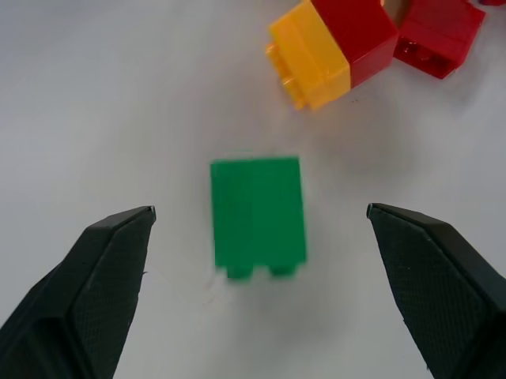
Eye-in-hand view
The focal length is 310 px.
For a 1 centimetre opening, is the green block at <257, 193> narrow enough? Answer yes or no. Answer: no
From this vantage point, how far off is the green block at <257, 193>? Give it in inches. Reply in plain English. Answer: From the viewpoint of this photo, the green block at <257, 193> is 4.3 inches away.
